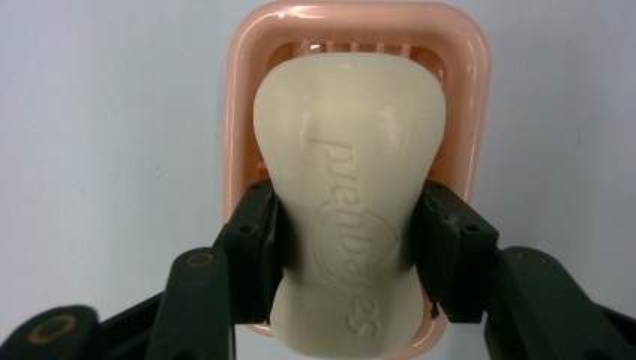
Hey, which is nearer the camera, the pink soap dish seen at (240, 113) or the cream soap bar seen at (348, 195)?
The closer one is the cream soap bar.

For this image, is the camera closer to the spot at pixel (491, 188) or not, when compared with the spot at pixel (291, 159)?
No.

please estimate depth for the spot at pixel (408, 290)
The depth is 9.0 centimetres.

